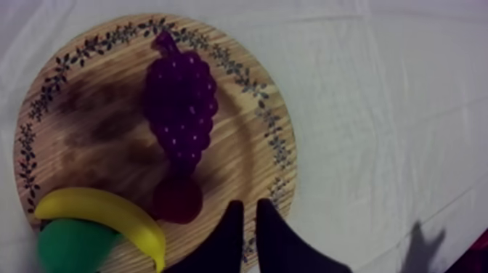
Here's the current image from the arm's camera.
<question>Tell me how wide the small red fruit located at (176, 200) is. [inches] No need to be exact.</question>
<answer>The small red fruit located at (176, 200) measures 2 inches across.</answer>
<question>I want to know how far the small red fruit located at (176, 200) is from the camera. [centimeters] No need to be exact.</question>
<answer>From the lens, the small red fruit located at (176, 200) is about 28 centimeters away.</answer>
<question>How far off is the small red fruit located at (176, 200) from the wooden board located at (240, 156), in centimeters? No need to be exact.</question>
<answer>As the crow flies, the wooden board located at (240, 156) to the small red fruit located at (176, 200) is 8 centimeters.</answer>
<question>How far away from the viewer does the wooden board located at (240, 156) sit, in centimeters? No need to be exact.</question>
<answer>The distance between the lens and the wooden board located at (240, 156) is 30 centimeters.</answer>
